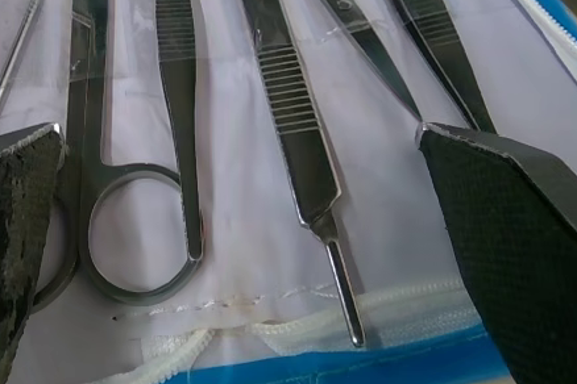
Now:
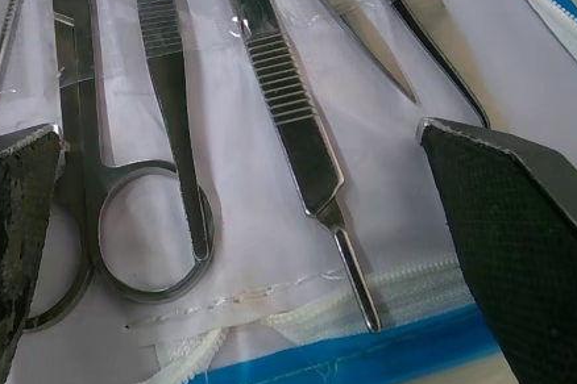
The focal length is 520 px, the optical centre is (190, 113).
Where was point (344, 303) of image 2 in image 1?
[332, 321]
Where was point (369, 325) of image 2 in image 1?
[355, 341]
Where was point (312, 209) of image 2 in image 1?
[307, 219]
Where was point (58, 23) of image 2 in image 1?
[75, 22]
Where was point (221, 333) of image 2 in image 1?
[208, 334]
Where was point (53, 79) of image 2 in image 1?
[66, 73]
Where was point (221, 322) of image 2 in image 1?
[209, 324]
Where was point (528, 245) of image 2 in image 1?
on the gripper
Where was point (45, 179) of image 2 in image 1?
on the gripper
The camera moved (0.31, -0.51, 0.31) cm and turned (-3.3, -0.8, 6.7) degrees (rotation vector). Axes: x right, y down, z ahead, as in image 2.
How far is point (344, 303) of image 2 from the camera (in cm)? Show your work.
In image 1: (332, 321)
Lens distortion: small
With the camera's turn undone = (332, 321) rotated by (3.3, 0.8, -6.7) degrees = (358, 270)
Parallax in y = 270 - 303 = -33 px
Pixels from centre = 270 - 113 = 157 px
Depth = (focal length * move down - pixels from centre * move ahead) / parallax = (520 * (-0.51) - 157 * 0.31) / (-33) = (-265.2 - 48.67) / (-33) = -313.87 / (-33) = 9.5 cm
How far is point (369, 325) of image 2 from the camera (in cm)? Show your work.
In image 1: (355, 341)
Lens distortion: small
With the camera's turn undone = (355, 341) rotated by (3.3, 0.8, -6.7) degrees = (383, 287)
Parallax in y = 287 - 325 = -38 px
Pixels from centre = 287 - 113 = 174 px
Depth = (focal length * move down - pixels from centre * move ahead) / parallax = (520 * (-0.51) - 174 * 0.31) / (-38) = (-265.2 - 53.94) / (-38) = -319.14 / (-38) = 8.4 cm
